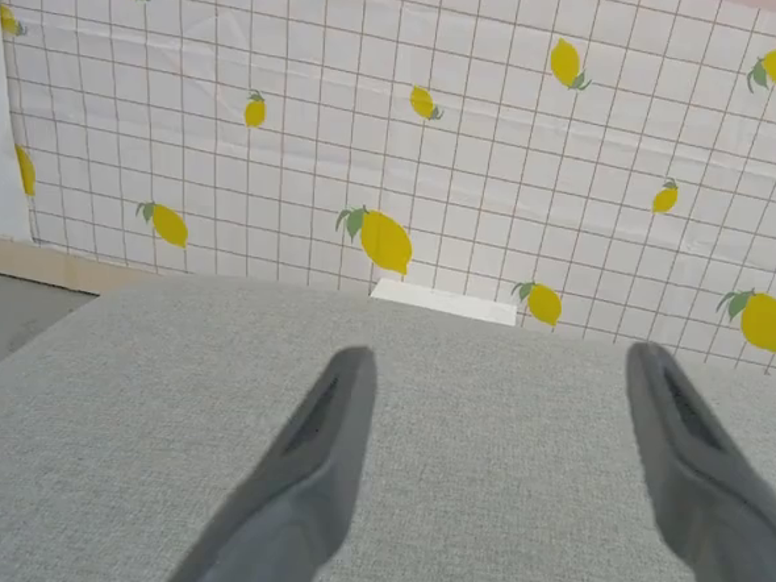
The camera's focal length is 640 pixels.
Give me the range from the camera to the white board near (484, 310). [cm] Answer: Close to 95.4 centimetres.
